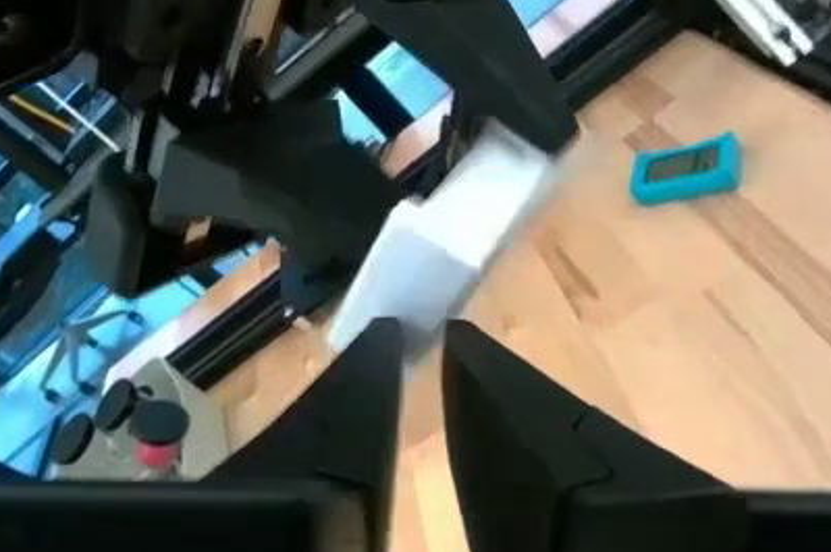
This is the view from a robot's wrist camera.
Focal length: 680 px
to avoid bumping into the small display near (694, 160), should the gripper go left or right?
left

would the gripper's fingertips end up short of the small display after going 10 centimetres forward?
Yes.

